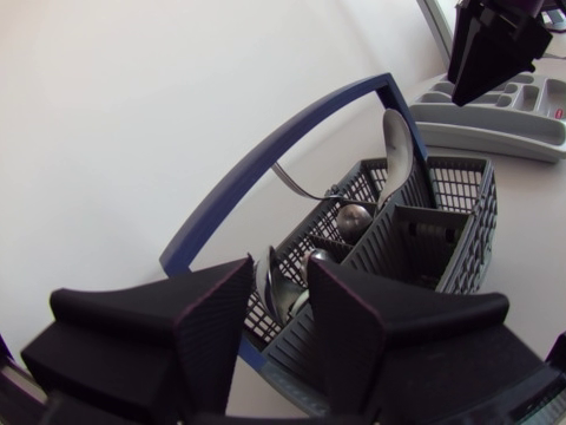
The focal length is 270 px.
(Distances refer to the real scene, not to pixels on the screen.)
[request] For the log: distance between the spot at pixel (170, 33) and the spot at pixel (64, 262)?
[reply] about 67.2 cm
[request] Can you tell if the spot at pixel (146, 180) is more than 90 cm away from the camera? Answer yes or no.
[reply] no
[request] i need the depth for the spot at pixel (64, 262)
[reply] about 53.7 cm
[request] How much distance separates the camera from the spot at pixel (170, 33)?
[reply] about 52.7 cm
[request] depth of the spot at pixel (146, 118)
[reply] about 56.6 cm
